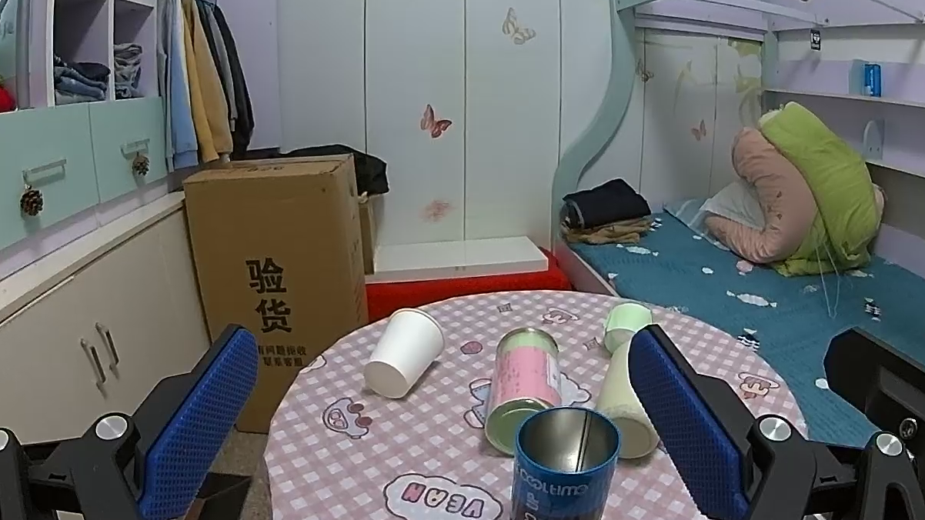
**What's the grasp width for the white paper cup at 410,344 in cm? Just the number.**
5.8

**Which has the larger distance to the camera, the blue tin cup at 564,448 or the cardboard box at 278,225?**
cardboard box

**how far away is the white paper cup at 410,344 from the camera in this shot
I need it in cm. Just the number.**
48.3

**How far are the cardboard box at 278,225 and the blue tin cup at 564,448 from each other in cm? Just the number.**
101.7

